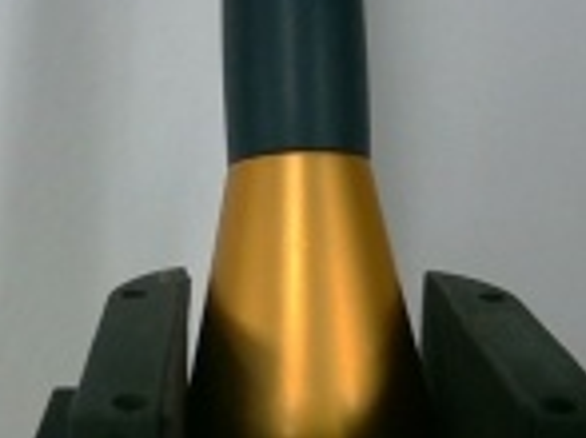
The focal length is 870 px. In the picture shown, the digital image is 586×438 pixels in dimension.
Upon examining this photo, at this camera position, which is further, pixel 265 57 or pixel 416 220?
pixel 416 220

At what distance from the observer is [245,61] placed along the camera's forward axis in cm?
9.0

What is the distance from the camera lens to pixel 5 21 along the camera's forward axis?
17.2 centimetres

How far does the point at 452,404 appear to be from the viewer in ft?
0.28

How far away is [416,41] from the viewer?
0.18 m

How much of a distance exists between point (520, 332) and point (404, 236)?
0.09m

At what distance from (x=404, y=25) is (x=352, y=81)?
0.308 feet

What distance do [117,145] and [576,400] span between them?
0.393 ft

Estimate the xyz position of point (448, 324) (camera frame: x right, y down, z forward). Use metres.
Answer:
(0.015, 0.011, 0.086)

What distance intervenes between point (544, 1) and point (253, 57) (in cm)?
11.0

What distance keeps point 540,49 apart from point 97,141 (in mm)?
91

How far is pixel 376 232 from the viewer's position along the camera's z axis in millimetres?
87

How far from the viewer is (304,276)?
82 mm

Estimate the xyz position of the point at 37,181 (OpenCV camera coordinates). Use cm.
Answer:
(-5.1, -0.7, 17.0)

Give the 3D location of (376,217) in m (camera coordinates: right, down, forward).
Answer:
(0.008, 0.000, 0.088)

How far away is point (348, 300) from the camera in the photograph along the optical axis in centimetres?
8.2

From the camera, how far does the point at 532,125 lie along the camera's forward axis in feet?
0.59

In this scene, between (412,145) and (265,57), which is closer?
(265,57)

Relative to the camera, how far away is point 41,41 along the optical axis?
17.2cm

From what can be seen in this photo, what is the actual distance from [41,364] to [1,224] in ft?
0.10
